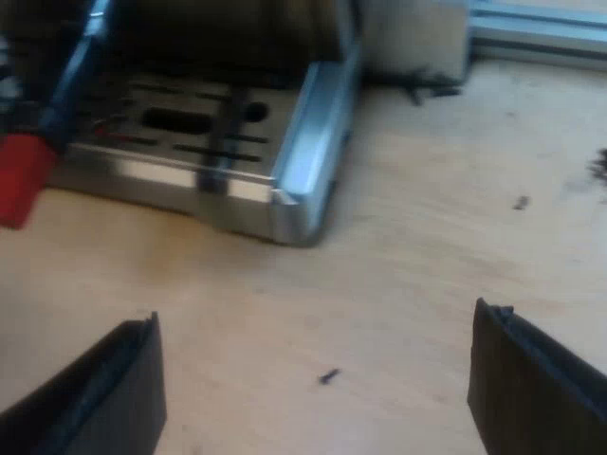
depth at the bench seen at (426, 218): 41.7 centimetres.
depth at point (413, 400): 35.8 centimetres.
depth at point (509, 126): 44.5 centimetres.
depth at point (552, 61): 46.3 centimetres.
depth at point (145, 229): 45.0 centimetres.
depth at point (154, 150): 41.2 centimetres.
